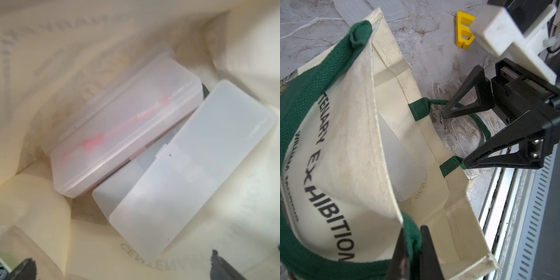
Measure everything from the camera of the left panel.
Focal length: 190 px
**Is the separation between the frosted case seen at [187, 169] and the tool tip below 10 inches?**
yes

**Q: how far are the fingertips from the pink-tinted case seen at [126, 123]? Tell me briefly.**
The separation between the fingertips and the pink-tinted case seen at [126, 123] measures 6.0 inches.

